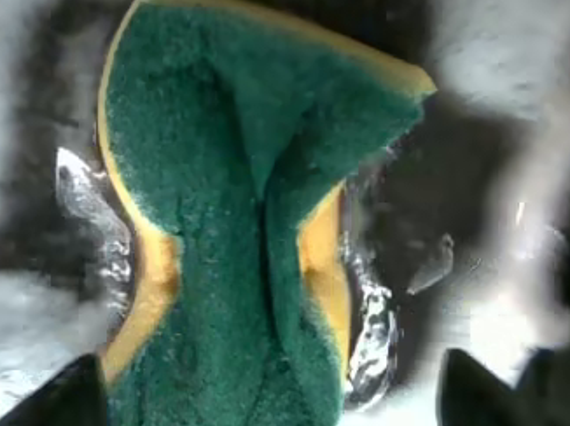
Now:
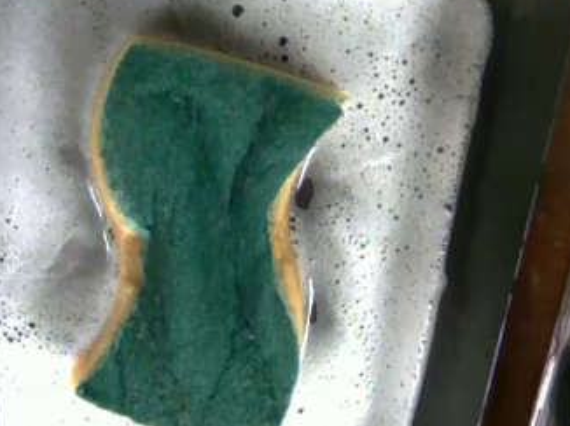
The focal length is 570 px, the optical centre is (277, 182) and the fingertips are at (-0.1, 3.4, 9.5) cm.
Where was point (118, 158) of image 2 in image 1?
[130, 155]
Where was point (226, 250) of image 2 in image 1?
[258, 260]
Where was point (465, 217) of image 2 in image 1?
out of view
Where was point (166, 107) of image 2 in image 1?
[189, 88]
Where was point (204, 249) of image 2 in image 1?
[236, 264]
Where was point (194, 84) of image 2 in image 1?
[226, 57]
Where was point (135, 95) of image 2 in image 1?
[146, 74]
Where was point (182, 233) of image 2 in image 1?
[213, 247]
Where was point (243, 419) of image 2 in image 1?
out of view
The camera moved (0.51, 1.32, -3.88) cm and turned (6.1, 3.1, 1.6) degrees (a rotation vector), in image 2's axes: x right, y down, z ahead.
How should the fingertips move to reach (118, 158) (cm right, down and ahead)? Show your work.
Match in image 1: (130, 155)
Lens distortion: small
Corrected for the turn = (130, 155) rotated by (-6.1, -3.1, -1.6) degrees = (97, 220)
Parallax in y = 220 - 158 = 62 px
Pixels from centre = 220 - 182 = 38 px
Depth = (focal length * move down - pixels from centre * move ahead) / parallax = (570 * 1.32 - 38 * (-3.88)) / 62 = (752.4 - (-147.44)) / 62 = 899.84 / 62 = 14.5 cm
Right of the camera = (x - centre x) * depth / focal length = (118 - 277) * 14.5 / 570 = -4.0 cm
Down from the camera = (y - centre y) * depth / focal length = (158 - 182) * 14.5 / 570 = -0.6 cm
From the fingertips = (right, down, depth) - fingertips = (-4.0, -0.6, 14.5) - (-0.1, 3.4, 9.5) = (-3.9, -4.0, 5.0) cm
Between the fingers? no
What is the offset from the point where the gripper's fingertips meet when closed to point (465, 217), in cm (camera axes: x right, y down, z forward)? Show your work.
Match in image 1: out of view, so can't triangulate
Estimated depth ~ 19.9 cm
Right of the camera = (x - centre x) * depth / focal length = (465 - 277) * 19.9 / 570 = 6.6 cm
Down from the camera = (y - centre y) * depth / focal length = (217 - 182) * 19.9 / 570 = 1.2 cm
From the fingertips = (right, down, depth) - fingertips = (6.6, 1.2, 19.9) - (-0.1, 3.4, 9.5) = (6.7, -2.2, 10.4) cm
Between the fingers? no
